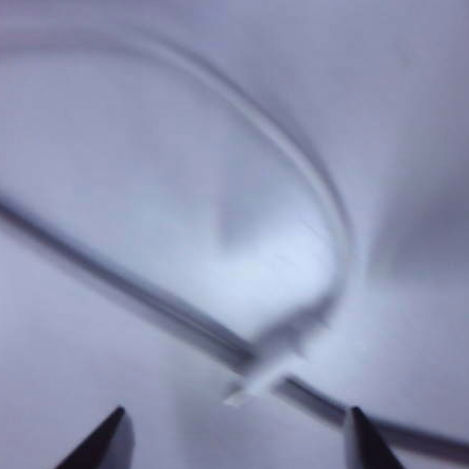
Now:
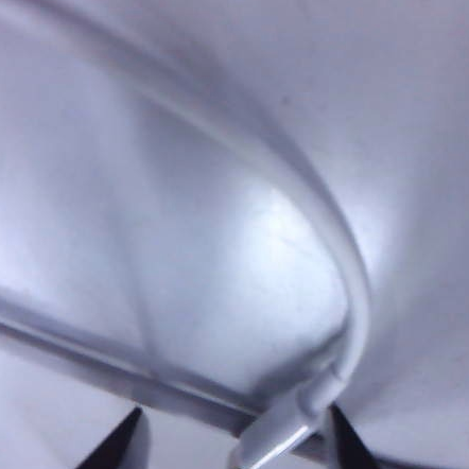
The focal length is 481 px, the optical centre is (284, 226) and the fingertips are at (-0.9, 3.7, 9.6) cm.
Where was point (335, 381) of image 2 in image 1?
[323, 328]
